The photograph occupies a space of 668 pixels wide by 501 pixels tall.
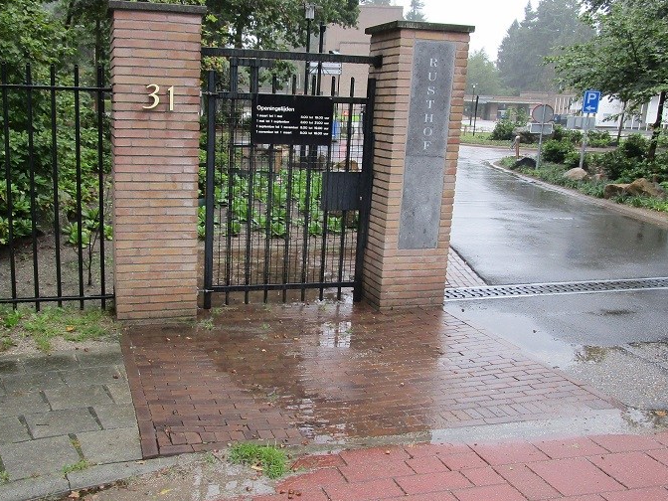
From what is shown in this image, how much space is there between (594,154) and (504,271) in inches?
570

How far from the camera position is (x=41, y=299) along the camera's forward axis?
214 inches

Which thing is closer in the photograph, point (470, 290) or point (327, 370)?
point (327, 370)

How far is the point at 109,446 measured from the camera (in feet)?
12.0

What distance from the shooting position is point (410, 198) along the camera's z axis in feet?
20.5

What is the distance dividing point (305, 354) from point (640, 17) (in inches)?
618

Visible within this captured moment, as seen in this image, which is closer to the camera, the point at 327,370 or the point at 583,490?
the point at 583,490

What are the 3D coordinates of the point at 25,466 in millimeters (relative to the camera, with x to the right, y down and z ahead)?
(-1602, 1122, 3405)

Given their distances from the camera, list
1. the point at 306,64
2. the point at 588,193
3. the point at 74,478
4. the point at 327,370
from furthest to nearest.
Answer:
the point at 588,193 > the point at 306,64 > the point at 327,370 > the point at 74,478

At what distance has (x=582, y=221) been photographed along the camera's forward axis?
13.1 meters

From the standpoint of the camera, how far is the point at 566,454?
13.1 feet

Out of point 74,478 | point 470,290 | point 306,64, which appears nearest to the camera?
point 74,478

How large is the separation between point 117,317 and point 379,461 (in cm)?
283

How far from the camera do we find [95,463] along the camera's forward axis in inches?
138

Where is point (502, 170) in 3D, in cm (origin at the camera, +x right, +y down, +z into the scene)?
(571, -273, 2313)

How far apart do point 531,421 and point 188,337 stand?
2686 mm

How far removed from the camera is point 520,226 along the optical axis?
1208 cm

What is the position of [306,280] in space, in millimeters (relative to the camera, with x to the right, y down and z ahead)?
(-290, 314, 6974)

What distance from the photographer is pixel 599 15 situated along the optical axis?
18599mm

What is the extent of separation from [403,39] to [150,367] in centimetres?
350

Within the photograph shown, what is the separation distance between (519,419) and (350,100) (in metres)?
3.07

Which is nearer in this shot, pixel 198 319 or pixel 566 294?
pixel 198 319

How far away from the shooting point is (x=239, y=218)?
29.2ft
